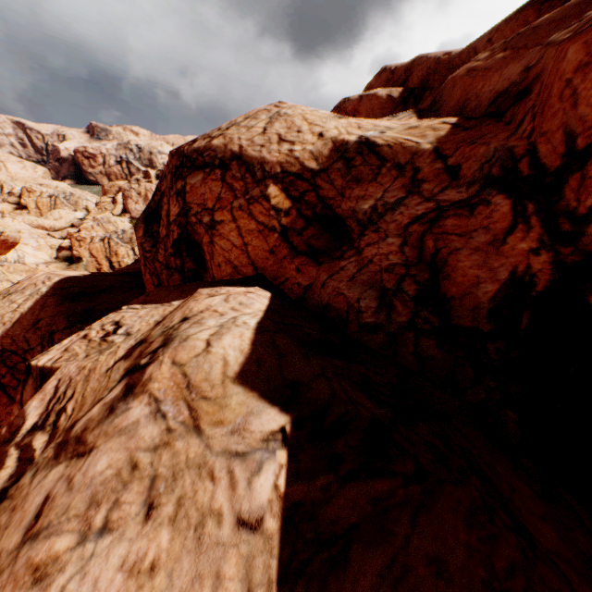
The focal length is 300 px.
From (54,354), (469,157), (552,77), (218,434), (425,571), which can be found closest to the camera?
(425,571)

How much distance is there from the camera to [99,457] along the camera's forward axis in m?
4.73

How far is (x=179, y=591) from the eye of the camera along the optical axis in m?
3.40

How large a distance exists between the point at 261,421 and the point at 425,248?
588cm

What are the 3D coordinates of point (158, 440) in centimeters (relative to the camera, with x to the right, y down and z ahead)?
(-222, 234, 478)

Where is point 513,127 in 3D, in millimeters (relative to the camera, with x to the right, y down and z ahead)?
(5390, -4177, 7324)

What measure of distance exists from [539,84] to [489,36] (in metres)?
12.0

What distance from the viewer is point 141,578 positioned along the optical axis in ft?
11.6

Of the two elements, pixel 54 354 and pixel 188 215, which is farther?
pixel 188 215

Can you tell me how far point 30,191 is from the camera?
64.0 meters

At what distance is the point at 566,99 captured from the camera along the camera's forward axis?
549 cm

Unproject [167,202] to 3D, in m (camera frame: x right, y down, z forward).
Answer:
(-5.19, -3.80, 11.98)

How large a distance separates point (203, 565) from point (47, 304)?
16.9 metres

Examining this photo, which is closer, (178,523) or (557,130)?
(178,523)

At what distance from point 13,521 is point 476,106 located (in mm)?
15171

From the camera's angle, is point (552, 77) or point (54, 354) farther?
point (54, 354)

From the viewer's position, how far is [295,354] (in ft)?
18.6

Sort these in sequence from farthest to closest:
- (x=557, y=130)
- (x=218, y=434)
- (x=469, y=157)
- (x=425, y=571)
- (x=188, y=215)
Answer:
(x=188, y=215)
(x=469, y=157)
(x=557, y=130)
(x=218, y=434)
(x=425, y=571)

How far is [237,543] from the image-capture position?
12.0ft

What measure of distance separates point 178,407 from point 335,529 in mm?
3119

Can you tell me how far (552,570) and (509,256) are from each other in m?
5.25

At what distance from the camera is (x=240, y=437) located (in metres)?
4.62

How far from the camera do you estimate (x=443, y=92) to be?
534 inches
